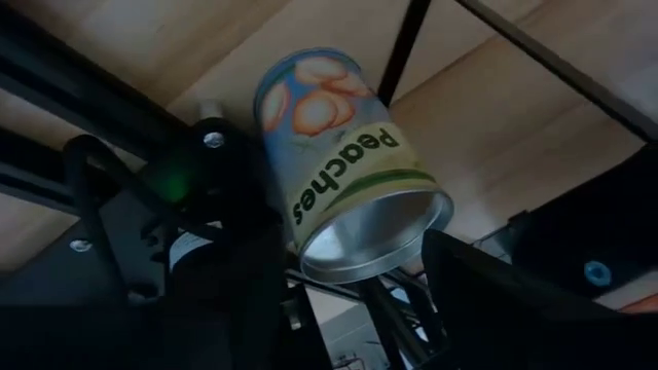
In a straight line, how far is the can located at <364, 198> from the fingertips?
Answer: 1.7 cm
